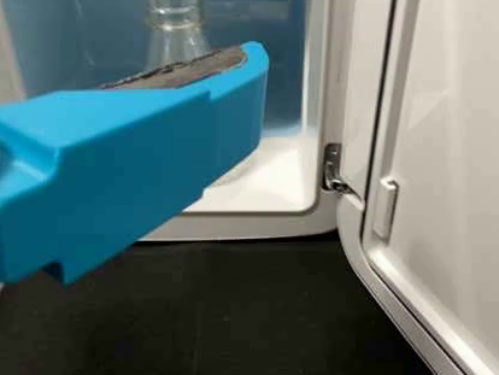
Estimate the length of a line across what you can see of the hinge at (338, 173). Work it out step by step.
Physical span ≈ 2.8 cm
Endpoints: (338, 144), (338, 192)
Span in pixels = 192 - 144 = 48 px
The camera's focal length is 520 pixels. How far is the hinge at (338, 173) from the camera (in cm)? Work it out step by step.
Depth = focal length × physical span / span in pixels = 520 × 2.8 / 48 = 30.3 cm
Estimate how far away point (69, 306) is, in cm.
30.7
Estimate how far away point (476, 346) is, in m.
0.236
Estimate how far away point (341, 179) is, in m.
0.304
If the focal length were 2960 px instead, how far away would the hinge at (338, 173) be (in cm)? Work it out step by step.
Depth = focal length × physical span / span in pixels = 2960 × 2.8 / 48 = 172.7 cm
